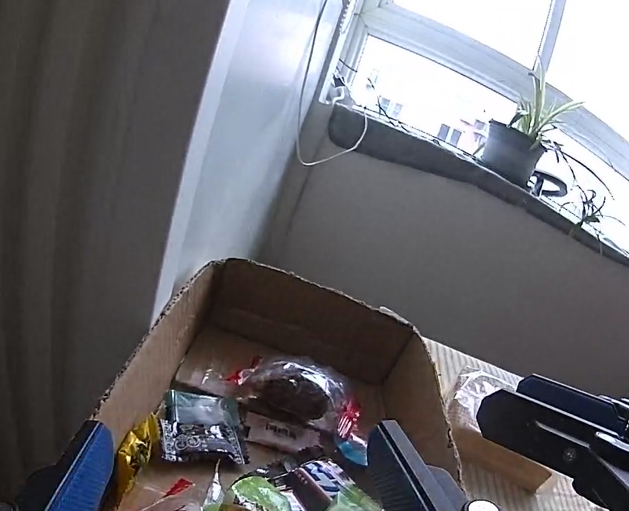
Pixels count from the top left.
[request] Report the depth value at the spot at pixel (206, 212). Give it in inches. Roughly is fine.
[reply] 11 inches
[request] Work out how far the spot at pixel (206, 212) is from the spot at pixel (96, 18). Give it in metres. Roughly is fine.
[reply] 0.15 metres
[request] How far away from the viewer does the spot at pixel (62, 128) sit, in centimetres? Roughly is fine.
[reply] 17 centimetres
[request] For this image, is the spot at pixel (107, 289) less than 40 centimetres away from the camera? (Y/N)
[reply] Y
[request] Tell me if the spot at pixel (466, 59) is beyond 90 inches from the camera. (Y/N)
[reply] N
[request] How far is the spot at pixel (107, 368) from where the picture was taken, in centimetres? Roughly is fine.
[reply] 21 centimetres
